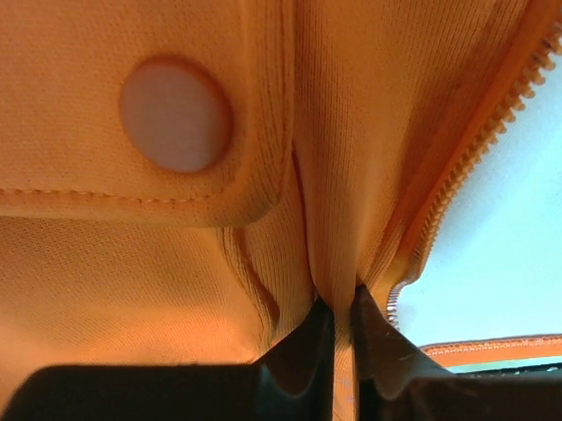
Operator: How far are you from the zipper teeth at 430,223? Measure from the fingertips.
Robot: The fingertips are 44 millimetres from the zipper teeth at 430,223.
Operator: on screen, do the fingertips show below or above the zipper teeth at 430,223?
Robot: The fingertips appear below the zipper teeth at 430,223 in the frame.
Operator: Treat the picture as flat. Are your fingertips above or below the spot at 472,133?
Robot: In the picture, the fingertips are below the spot at 472,133.
